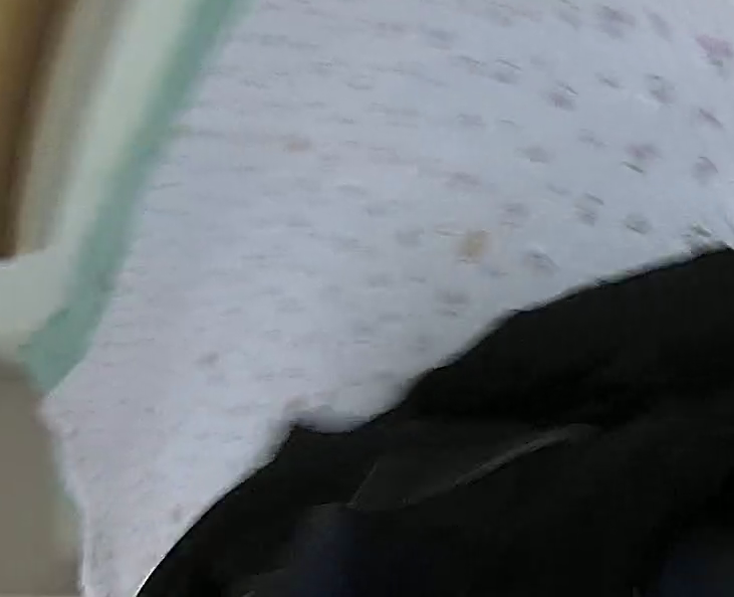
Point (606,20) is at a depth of 0.264 m.
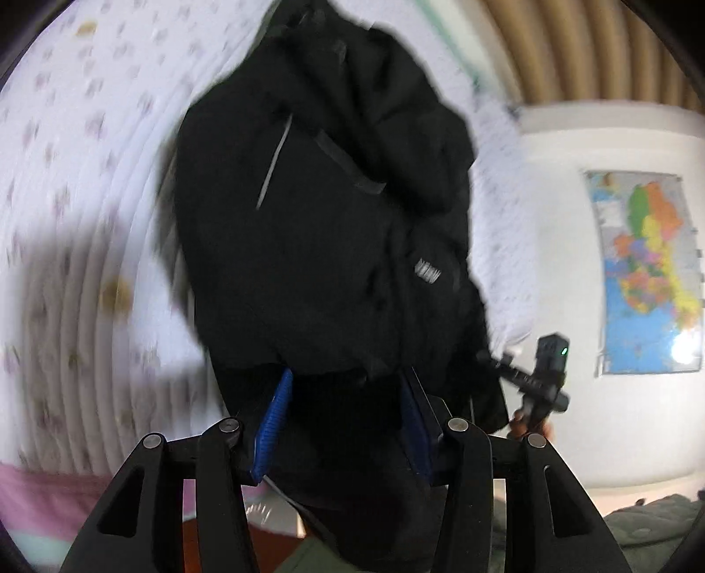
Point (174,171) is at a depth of 0.143 m.
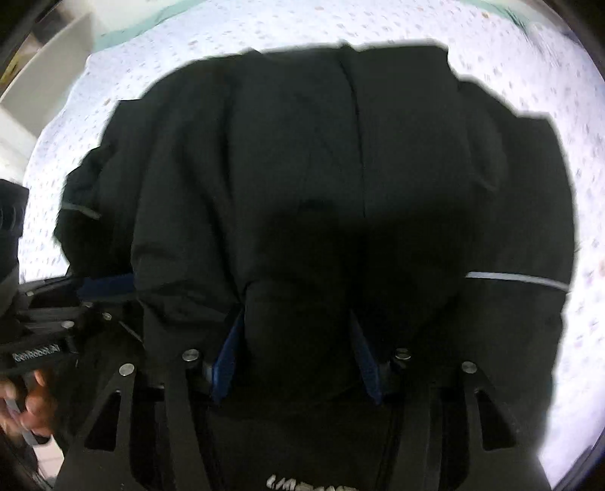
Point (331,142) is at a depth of 0.115 m.
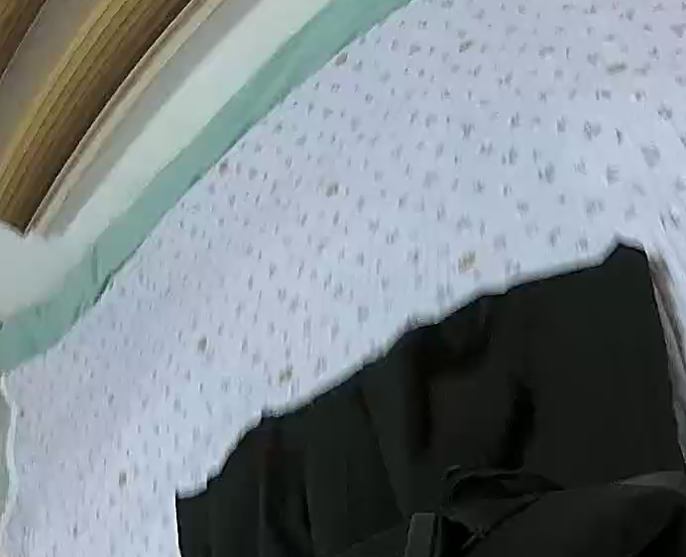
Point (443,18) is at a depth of 0.668 m.
